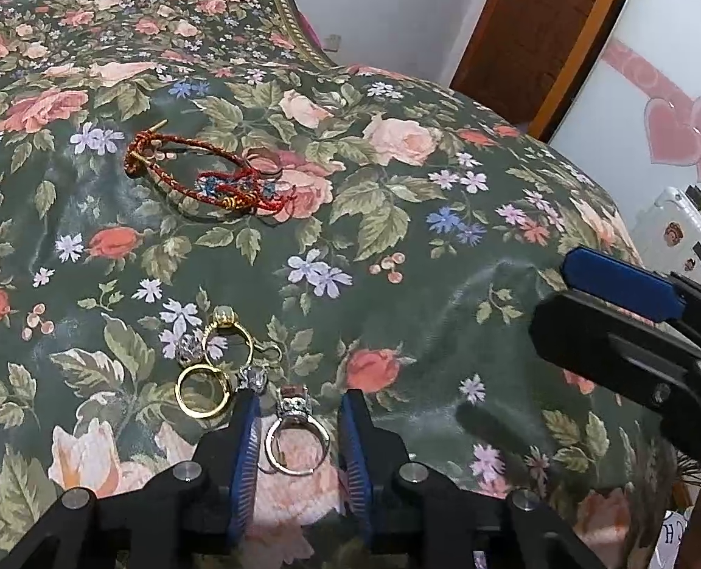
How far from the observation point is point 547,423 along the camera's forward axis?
123mm

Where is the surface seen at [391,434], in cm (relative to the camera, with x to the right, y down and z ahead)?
(1.2, 4.0, 9.5)

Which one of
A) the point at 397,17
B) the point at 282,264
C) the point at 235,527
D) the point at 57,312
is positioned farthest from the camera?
the point at 397,17

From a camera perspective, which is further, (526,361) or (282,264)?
(282,264)

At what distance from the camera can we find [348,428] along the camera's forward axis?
99 millimetres

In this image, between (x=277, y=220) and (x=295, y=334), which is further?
(x=277, y=220)

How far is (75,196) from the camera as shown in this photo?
0.137m

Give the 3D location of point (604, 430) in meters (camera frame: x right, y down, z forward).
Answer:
(0.099, 0.052, 0.110)

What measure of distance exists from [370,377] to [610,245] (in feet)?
0.513

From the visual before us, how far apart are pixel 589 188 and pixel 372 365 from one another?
20.0cm

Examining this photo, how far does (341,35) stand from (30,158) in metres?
1.823

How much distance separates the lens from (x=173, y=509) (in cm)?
5.9

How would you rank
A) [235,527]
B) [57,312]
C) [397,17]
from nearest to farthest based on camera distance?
[235,527] < [57,312] < [397,17]

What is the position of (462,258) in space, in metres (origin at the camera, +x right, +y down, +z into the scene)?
(0.046, -0.011, 0.149)

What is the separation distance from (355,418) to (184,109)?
7.45 inches

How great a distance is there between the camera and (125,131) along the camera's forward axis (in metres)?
0.158

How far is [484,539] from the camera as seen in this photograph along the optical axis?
62 mm

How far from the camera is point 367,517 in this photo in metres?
0.070

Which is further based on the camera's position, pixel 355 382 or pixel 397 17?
pixel 397 17

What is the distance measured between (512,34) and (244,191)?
2053mm

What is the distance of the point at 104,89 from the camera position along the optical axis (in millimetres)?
174

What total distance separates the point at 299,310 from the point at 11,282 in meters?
0.127

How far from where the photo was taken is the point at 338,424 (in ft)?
0.393
